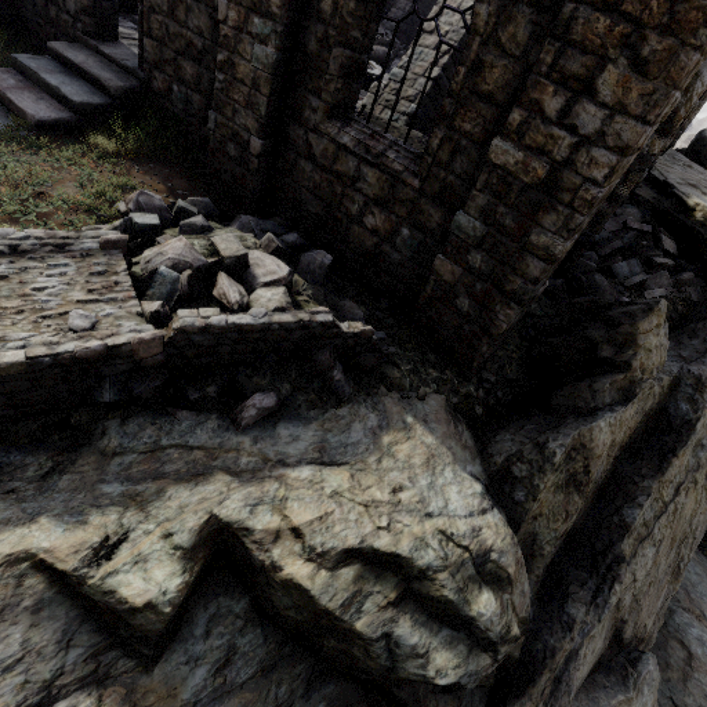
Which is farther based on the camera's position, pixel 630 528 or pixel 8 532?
pixel 630 528

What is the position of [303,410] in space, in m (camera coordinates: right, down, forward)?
(-0.62, 0.69, 5.45)

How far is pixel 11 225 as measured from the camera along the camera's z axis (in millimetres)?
5998

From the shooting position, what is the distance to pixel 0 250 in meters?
4.66

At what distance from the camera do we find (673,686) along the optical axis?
35.3ft

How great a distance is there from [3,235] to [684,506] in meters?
12.0

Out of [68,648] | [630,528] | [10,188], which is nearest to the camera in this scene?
[68,648]

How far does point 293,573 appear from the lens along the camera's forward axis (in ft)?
14.0

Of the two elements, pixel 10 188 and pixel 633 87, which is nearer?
pixel 633 87

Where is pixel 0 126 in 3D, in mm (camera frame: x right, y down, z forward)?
(-6335, -4085, 7656)

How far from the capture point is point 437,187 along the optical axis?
20.1 feet

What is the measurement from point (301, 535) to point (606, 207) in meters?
8.48

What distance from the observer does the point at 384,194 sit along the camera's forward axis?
6680mm

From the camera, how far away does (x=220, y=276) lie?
18.5 ft

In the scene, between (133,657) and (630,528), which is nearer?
(133,657)

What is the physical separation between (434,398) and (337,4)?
5.66 meters

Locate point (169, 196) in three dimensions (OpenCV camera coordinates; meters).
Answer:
(-3.31, -2.82, 7.76)

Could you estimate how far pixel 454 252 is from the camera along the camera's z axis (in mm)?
6001

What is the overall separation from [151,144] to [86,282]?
5.32 m

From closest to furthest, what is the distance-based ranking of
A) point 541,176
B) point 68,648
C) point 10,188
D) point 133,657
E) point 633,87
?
point 68,648 → point 133,657 → point 633,87 → point 541,176 → point 10,188

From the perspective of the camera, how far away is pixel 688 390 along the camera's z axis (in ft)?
29.4

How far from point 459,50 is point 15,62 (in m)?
9.11

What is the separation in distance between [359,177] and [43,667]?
21.7 ft
